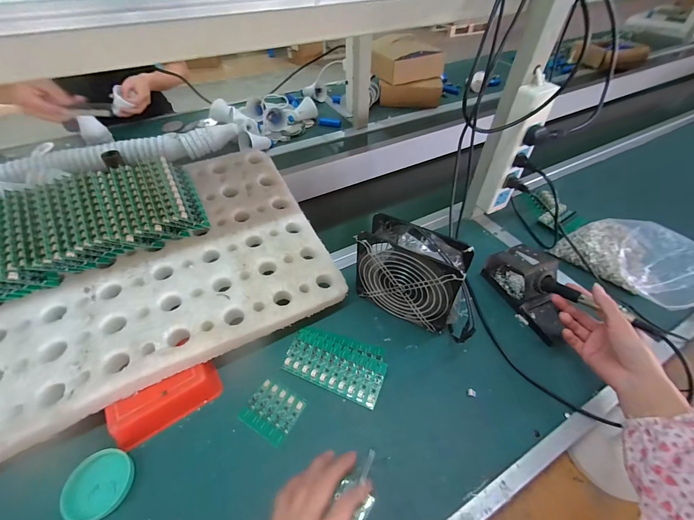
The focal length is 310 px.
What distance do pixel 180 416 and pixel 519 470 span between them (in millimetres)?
414

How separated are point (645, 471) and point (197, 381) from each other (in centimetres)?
50.3

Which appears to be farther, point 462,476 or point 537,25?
point 537,25

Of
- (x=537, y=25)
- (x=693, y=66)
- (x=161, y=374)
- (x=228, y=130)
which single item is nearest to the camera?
(x=161, y=374)

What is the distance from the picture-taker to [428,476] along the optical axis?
350 mm

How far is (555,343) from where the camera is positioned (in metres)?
0.455

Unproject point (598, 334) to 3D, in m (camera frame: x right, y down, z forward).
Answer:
(0.341, 0.101, 0.415)

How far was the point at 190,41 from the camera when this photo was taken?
0.916 ft

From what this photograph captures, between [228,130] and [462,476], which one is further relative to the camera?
[228,130]

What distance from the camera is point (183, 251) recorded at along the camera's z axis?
490 millimetres

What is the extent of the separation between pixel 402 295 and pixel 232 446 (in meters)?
0.292

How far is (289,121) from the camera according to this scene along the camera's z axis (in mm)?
948

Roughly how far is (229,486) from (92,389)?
7.58 inches

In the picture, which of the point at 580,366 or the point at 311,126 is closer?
the point at 580,366

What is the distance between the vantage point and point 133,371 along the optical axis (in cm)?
36.3

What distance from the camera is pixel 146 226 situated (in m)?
0.457

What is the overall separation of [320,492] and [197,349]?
0.217 metres

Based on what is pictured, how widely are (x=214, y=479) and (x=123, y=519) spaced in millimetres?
93

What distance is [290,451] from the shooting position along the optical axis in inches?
14.54

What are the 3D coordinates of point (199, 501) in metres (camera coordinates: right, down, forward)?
(-0.162, 0.266, 0.338)

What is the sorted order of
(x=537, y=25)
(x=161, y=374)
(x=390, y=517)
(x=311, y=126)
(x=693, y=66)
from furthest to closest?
1. (x=693, y=66)
2. (x=311, y=126)
3. (x=537, y=25)
4. (x=161, y=374)
5. (x=390, y=517)

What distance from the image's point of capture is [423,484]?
345 mm

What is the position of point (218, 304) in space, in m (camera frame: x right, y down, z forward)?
(-0.182, 0.062, 0.433)
